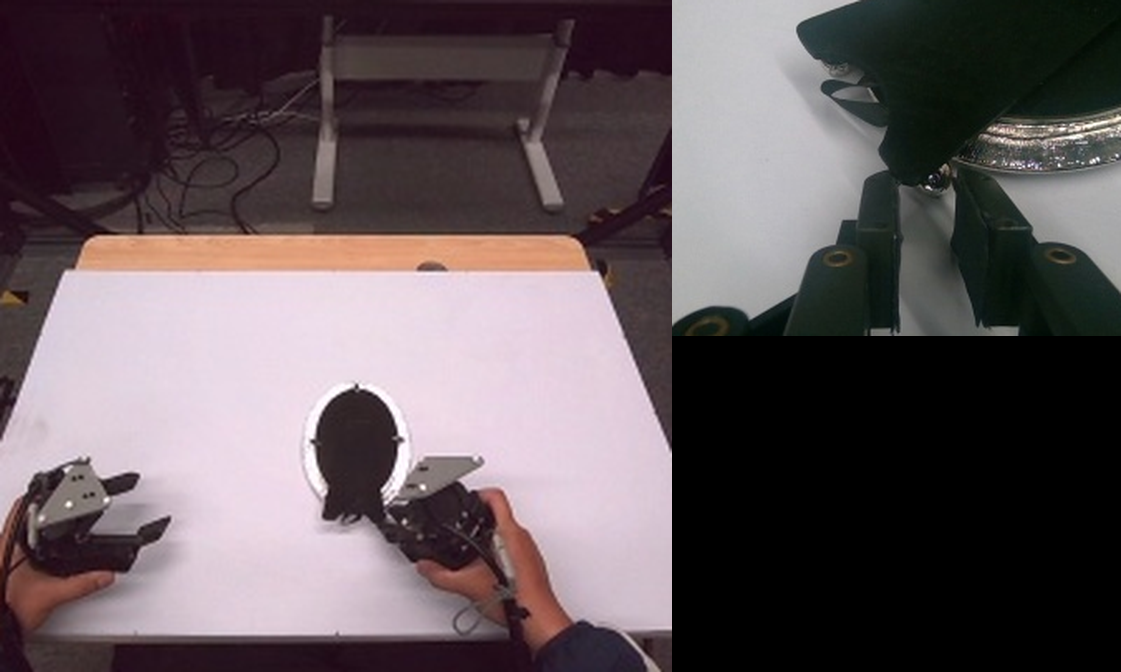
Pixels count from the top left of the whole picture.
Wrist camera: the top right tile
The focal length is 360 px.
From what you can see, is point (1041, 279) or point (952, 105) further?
point (952, 105)

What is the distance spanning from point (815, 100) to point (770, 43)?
0.106 ft

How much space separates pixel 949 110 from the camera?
0.09 meters

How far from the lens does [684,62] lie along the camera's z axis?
5.41 inches

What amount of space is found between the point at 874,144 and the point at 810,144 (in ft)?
0.07

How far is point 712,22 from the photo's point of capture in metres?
0.14

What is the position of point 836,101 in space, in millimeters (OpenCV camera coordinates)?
(-21, -23, 124)

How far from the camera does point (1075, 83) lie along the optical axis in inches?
4.39

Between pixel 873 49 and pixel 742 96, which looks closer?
pixel 873 49

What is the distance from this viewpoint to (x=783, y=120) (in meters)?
0.13

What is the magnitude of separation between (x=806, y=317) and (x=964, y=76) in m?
0.07

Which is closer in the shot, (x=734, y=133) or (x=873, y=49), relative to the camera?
(x=873, y=49)

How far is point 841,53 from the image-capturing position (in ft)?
0.33

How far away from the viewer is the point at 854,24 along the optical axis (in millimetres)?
99

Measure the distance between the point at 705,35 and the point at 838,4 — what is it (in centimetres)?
5.4

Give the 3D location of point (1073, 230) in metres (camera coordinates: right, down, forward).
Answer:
(0.055, 0.020, 0.111)

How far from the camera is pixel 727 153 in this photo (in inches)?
4.84
